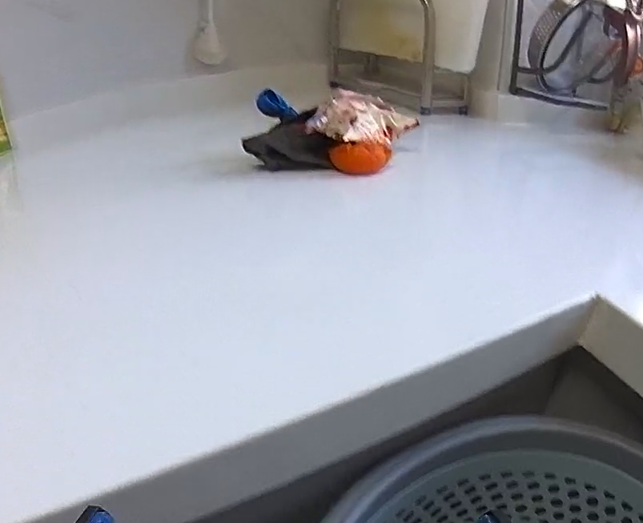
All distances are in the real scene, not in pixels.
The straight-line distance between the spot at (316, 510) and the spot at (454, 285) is 135 mm.
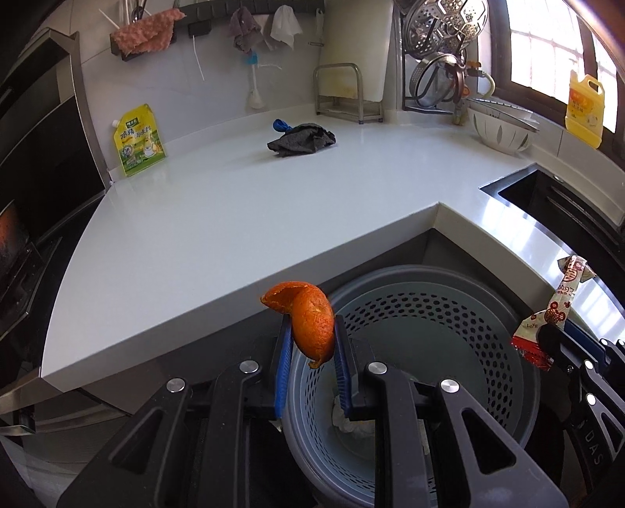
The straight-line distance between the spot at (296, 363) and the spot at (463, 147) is 531 mm.
